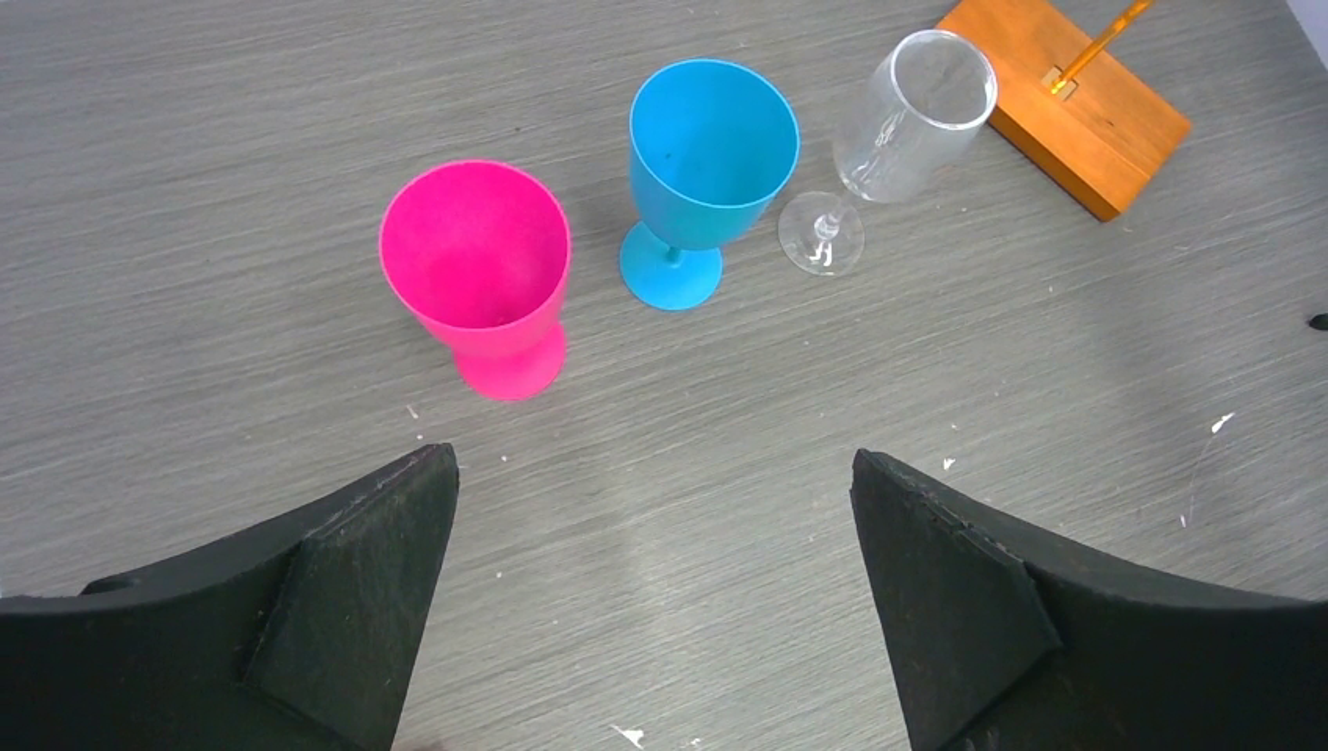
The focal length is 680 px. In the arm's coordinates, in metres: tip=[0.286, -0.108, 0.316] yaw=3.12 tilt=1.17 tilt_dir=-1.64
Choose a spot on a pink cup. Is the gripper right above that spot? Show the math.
Pink cup: at (476, 230)
Spot straight below the gripper: (600, 542)
Offset right in the picture: about -0.074 m
Offset up in the picture: about 0.153 m
Picture right, in the arm's axes = (cos(yaw), sin(yaw)) = (cos(3.12), sin(3.12)) = (-1.000, 0.022)
Picture up, in the arm's axes = (-sin(yaw), cos(yaw)) = (-0.022, -1.000)
Move = offset right * picture right + offset up * picture up = -0.074 * (-1.000, 0.022) + 0.153 * (-0.022, -1.000) = (0.071, -0.155) m
New position = tip + move = (0.286, -0.108) + (0.071, -0.155) = (0.357, -0.263) m
Length of the move = sqrt(0.071^2 + (-0.155)^2) = 0.170 m
Lined up (within 0.02 m)? 0.170 >= 0.02, so no
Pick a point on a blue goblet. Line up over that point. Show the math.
Blue goblet: at (711, 124)
Spot straight below the gripper: (600, 542)
Offset right in the picture: about 0.050 m
Offset up in the picture: about 0.221 m
Picture right, in the arm's axes = (cos(yaw), sin(yaw)) = (cos(3.12), sin(3.12)) = (-1.000, 0.022)
Picture up, in the arm's axes = (-sin(yaw), cos(yaw)) = (-0.022, -1.000)
Move = offset right * picture right + offset up * picture up = 0.050 * (-1.000, 0.022) + 0.221 * (-0.022, -1.000) = (-0.055, -0.220) m
New position = tip + move = (0.286, -0.108) + (-0.055, -0.220) = (0.231, -0.328) m
Length of the move = sqrt((-0.055)^2 + (-0.220)^2) = 0.227 m
Lined up before the move (within 0.02 m)? 0.227 >= 0.02, so no
